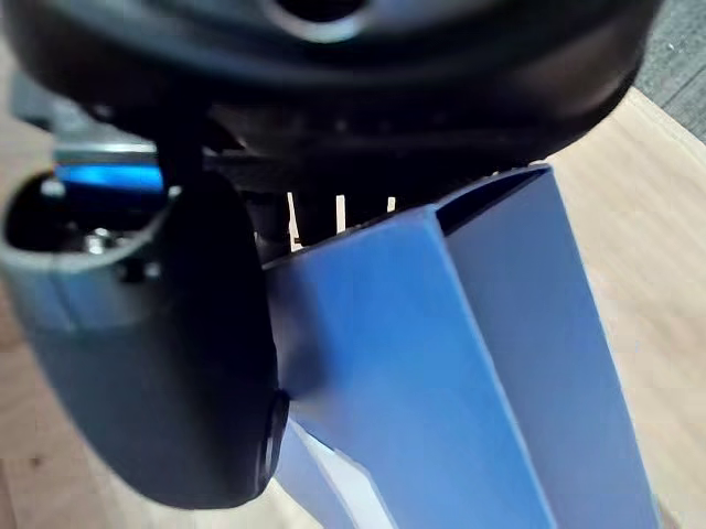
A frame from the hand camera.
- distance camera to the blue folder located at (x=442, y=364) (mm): 59
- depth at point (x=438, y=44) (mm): 42
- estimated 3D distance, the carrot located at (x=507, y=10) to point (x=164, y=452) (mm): Not in the image
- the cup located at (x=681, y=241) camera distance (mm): No cup in this image
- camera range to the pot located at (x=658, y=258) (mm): Not visible
